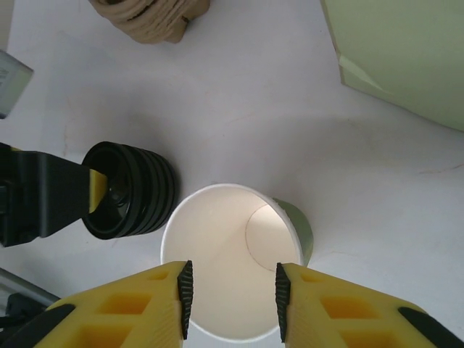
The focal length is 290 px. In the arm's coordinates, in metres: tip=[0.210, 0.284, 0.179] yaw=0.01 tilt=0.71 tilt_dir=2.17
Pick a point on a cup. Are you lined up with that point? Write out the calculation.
Cup: pixel (225, 243)
Spot straight below the gripper: (317, 232)
Gap right in the picture ≈ -0.068 m
Gap up in the picture ≈ -0.008 m
Picture right, in the arm's axes = (cos(yaw), sin(yaw)) = (cos(0.01), sin(0.01)) = (1.000, 0.010)
Picture up, in the arm's axes = (-sin(yaw), cos(yaw)) = (-0.010, 1.000)
Move = gap right · picture right + gap up · picture up = -0.068 · (1.000, 0.010) + (-0.008) · (-0.010, 1.000) = (-0.068, -0.009) m
New position = tip + move = (0.210, 0.284) + (-0.068, -0.009) = (0.142, 0.275) m
Length of the move = √((-0.068)² + (-0.009)²) = 0.069 m
Lined up (within 0.02 m)? 0.069 ≥ 0.02, so no
